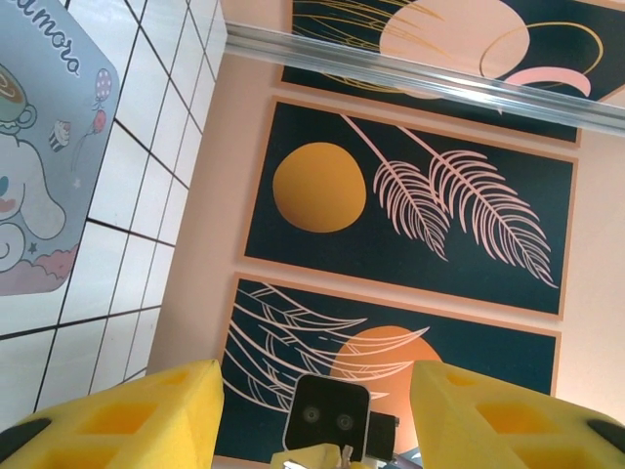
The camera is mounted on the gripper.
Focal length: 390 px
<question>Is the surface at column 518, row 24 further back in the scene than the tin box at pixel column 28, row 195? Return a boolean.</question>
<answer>True</answer>
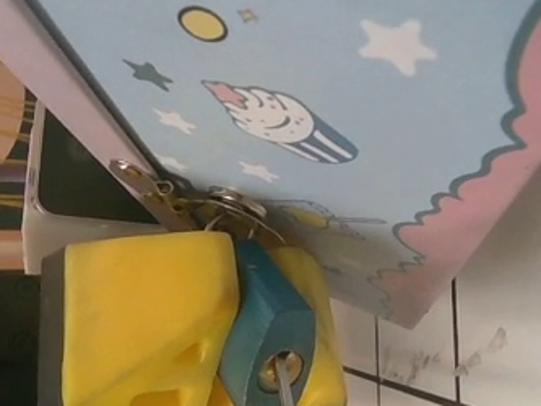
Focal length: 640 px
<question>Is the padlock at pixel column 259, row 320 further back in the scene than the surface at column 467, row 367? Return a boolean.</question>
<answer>False</answer>
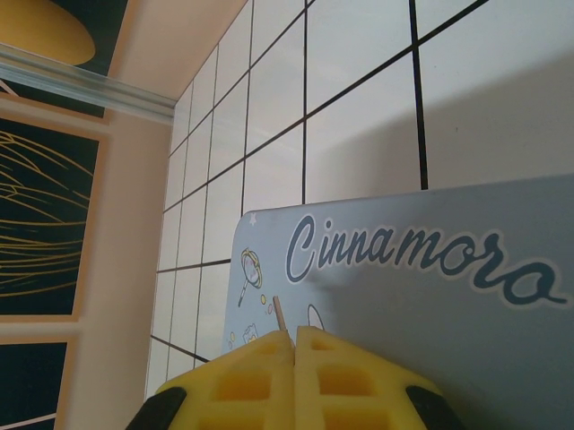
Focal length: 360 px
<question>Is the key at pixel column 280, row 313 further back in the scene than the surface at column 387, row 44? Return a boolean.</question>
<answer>False</answer>
